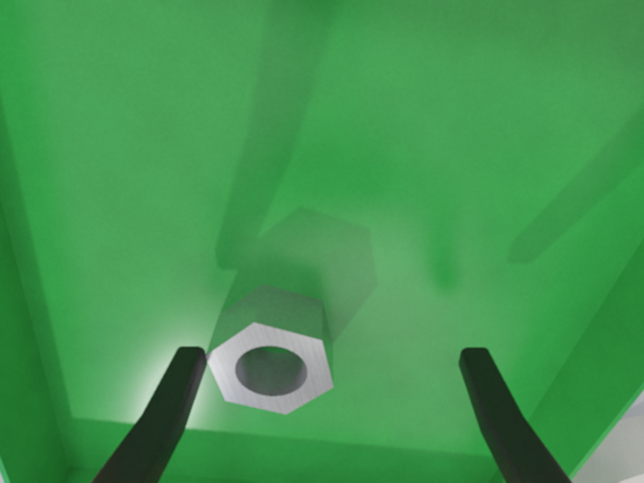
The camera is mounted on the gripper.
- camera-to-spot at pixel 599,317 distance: 6.0 inches
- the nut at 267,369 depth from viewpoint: 6.2 inches
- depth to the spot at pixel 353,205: 5.2 inches
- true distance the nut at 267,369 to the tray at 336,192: 2.9 inches
